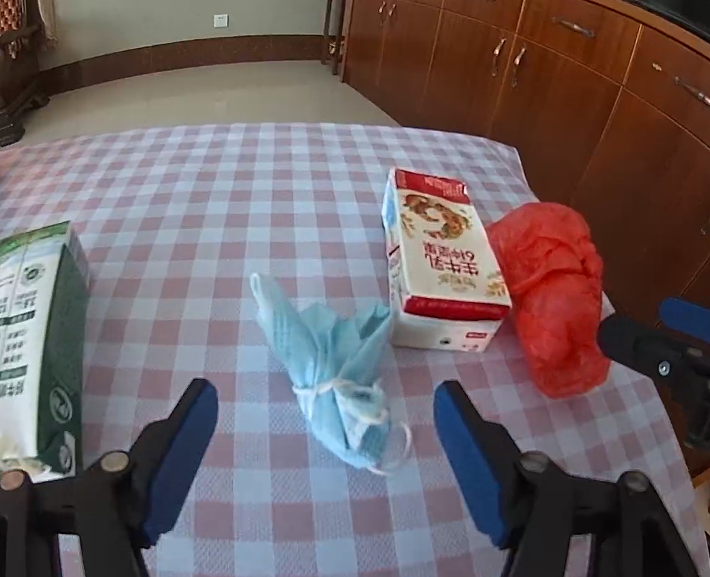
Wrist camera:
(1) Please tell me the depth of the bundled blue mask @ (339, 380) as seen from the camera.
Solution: approximately 13.0 cm
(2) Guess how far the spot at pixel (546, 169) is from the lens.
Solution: approximately 93.4 cm
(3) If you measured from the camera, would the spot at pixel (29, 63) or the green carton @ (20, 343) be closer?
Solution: the green carton @ (20, 343)
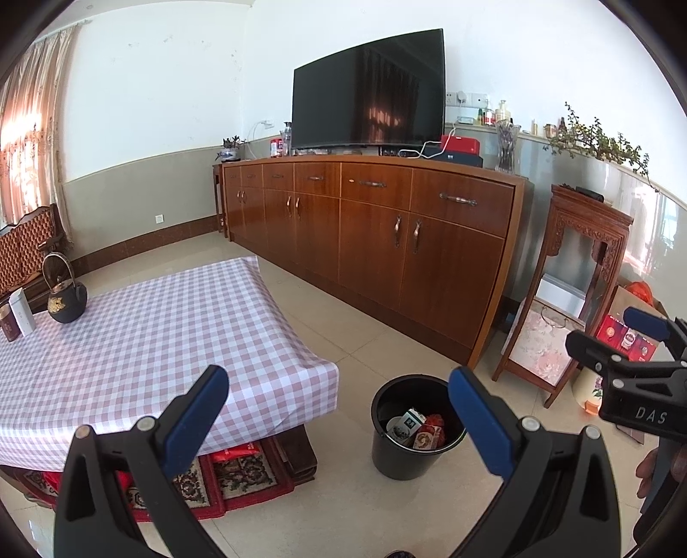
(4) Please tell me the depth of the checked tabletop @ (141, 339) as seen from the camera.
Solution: approximately 41.7 cm
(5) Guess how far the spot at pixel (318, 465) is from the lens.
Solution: approximately 63.9 cm
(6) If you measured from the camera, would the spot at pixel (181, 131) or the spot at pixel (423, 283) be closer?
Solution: the spot at pixel (423, 283)
